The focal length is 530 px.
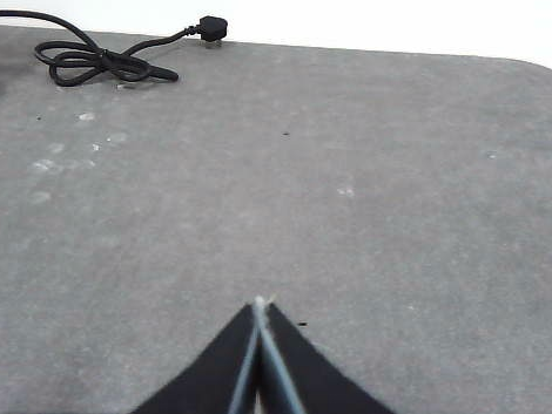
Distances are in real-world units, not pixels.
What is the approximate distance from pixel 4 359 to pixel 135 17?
1.834 feet

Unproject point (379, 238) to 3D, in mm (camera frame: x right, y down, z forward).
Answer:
(71, 22, 362)

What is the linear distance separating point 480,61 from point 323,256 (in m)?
0.519

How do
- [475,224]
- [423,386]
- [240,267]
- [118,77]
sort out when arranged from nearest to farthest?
1. [423,386]
2. [240,267]
3. [475,224]
4. [118,77]

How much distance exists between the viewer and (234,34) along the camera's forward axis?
0.716 metres

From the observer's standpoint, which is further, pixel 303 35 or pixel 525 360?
pixel 303 35

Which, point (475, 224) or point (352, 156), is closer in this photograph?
point (475, 224)

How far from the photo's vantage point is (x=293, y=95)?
572 millimetres

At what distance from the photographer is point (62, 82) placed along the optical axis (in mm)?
537

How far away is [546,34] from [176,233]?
2.025 ft

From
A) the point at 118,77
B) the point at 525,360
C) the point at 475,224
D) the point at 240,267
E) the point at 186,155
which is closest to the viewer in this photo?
the point at 525,360

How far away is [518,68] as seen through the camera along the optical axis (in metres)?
0.717

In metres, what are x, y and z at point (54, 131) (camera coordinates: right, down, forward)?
(-0.190, -0.065, 0.453)

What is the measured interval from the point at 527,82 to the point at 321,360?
0.675 m

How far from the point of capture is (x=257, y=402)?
4.95 inches

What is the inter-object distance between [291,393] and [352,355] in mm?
198

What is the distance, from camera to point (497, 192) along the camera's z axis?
429 millimetres

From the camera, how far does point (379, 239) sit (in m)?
0.362

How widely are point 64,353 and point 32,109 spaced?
1.008 ft

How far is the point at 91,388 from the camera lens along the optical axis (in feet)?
0.794

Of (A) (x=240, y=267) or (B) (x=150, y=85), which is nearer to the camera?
(A) (x=240, y=267)

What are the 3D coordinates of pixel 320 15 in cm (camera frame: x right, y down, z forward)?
(5.8, -25.2, 70.4)

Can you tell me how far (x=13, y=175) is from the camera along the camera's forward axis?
0.389m
